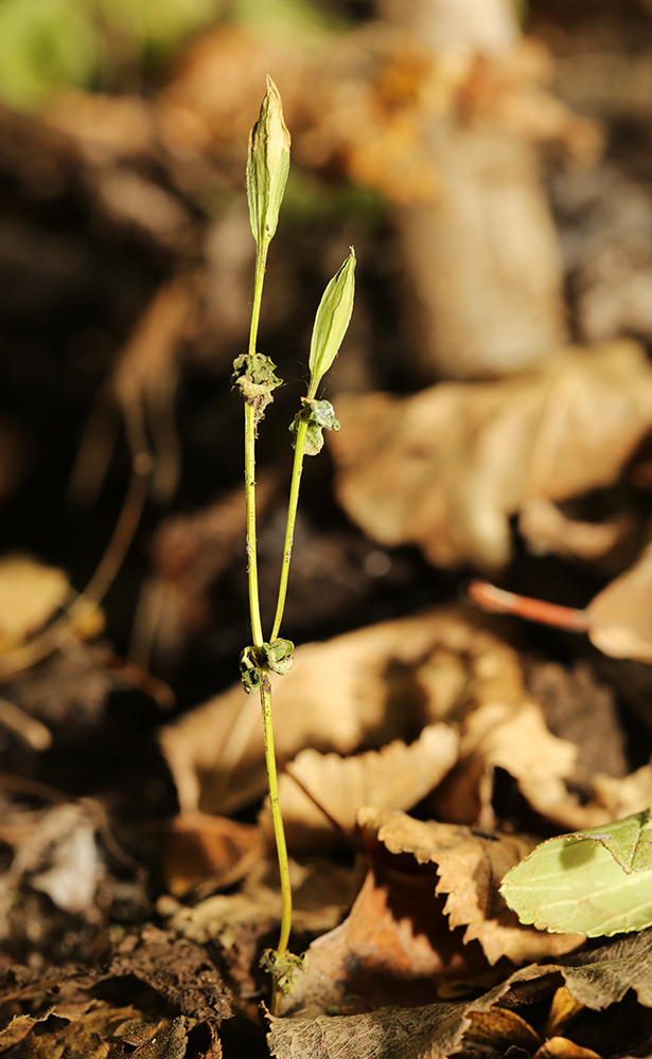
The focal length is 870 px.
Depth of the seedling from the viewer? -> Along the camera's viewing axis, the seedling is 12.5 cm out.
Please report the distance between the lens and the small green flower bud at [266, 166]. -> The small green flower bud at [266, 166] has a depth from the camera of 11.5 cm.
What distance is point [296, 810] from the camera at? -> The camera sees point [296, 810] at a depth of 16.8 cm.
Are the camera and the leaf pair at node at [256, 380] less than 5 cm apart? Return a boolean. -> False
